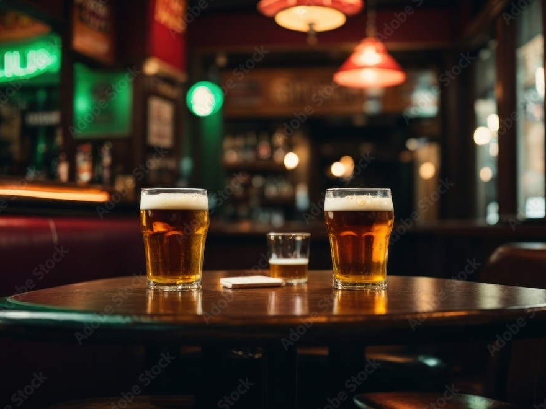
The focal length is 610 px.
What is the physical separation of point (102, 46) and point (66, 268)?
12.3 feet

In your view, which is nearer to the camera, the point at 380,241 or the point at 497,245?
the point at 380,241

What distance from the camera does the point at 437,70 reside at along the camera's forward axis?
6.98 metres

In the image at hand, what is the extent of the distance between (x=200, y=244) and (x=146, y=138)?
4506mm

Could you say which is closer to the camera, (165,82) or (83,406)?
(83,406)

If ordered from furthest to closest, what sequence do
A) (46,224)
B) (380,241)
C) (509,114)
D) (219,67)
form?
1. (219,67)
2. (509,114)
3. (46,224)
4. (380,241)

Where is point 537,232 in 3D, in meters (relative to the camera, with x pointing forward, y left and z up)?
(3.14, -1.37, -0.14)

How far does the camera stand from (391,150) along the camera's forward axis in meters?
9.55

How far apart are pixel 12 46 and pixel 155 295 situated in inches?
198

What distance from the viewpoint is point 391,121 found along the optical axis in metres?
8.32

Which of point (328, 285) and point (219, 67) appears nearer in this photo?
point (328, 285)

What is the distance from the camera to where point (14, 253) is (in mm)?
1830

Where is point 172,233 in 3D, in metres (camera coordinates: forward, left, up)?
(1.30, 0.22, -0.06)

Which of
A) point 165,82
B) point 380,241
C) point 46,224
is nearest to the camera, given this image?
point 380,241

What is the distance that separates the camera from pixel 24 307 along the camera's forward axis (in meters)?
0.99

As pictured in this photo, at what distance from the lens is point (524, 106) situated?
5217 mm

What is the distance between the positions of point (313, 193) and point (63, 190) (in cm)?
740

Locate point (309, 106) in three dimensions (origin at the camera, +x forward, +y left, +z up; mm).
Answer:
(7481, -448, 1214)

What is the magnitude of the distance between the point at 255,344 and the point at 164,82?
218 inches

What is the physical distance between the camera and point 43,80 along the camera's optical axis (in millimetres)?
5440

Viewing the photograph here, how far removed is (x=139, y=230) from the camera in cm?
258

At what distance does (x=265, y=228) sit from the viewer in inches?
161

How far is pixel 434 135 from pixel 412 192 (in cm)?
182
